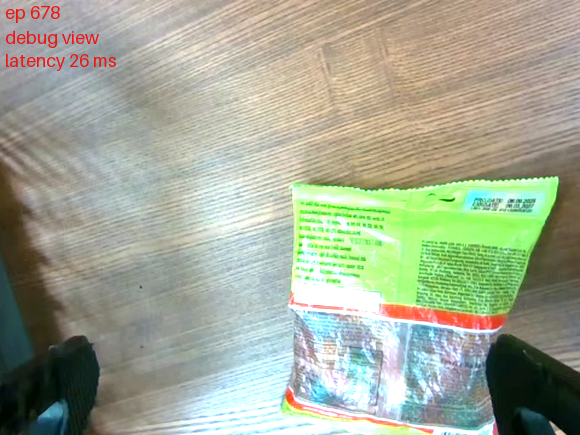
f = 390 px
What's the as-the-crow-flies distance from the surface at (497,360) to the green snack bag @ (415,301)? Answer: 5.3 inches
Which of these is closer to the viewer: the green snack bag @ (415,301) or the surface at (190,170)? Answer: the green snack bag @ (415,301)
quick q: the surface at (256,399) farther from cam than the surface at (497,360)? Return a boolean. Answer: true
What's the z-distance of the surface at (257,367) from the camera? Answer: 10.7 inches
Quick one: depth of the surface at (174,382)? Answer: 11.2 inches
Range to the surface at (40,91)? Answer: 10.7 inches
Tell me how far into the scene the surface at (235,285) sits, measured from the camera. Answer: 10.6 inches
